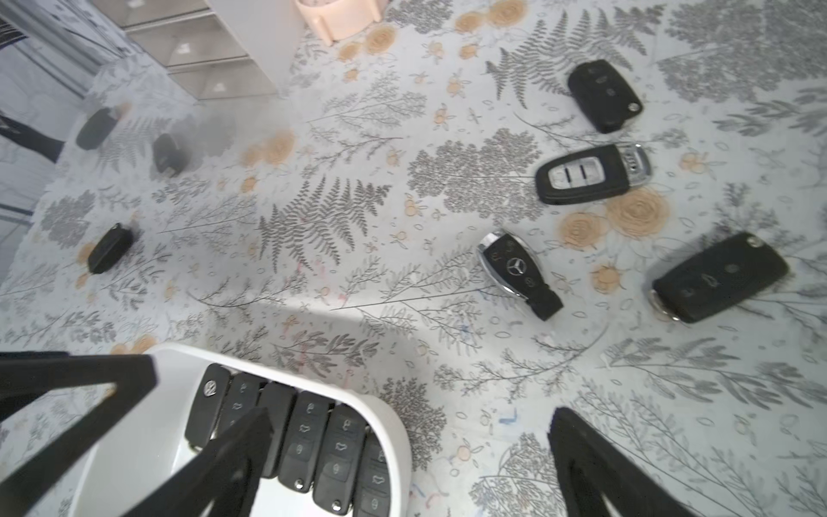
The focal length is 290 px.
Were the photo reflected across its vertical midline, where would the black fob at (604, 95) end up, right or left? Left
Would it be wrong to say the black fob is in the left half of the picture? Yes
